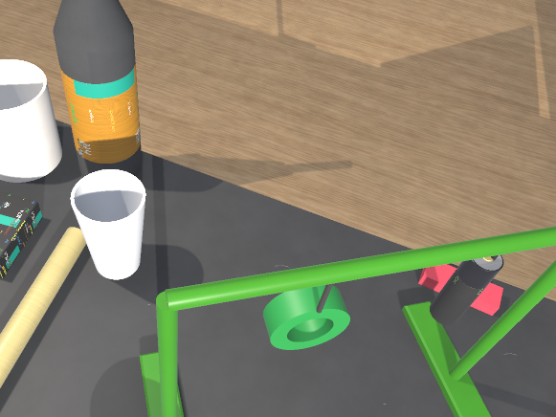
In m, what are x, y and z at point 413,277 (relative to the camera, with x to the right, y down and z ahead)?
(0.149, 0.077, 0.611)

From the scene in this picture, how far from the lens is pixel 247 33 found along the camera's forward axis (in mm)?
2054

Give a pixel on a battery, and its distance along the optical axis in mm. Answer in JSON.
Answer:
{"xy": [464, 288], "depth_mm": 361}

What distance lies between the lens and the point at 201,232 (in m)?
0.607

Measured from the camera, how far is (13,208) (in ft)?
1.819

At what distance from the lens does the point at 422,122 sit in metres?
1.848

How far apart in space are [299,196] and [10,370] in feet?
3.753

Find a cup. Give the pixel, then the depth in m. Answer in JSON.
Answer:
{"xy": [111, 205], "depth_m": 0.535}

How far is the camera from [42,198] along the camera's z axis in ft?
1.981

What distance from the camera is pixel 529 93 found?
6.710ft

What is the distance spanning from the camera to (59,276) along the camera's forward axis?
52.0cm

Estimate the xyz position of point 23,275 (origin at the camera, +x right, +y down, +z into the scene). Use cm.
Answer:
(-26.3, 7.0, 53.6)

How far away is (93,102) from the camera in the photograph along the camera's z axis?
533 mm

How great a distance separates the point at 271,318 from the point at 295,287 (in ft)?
0.206
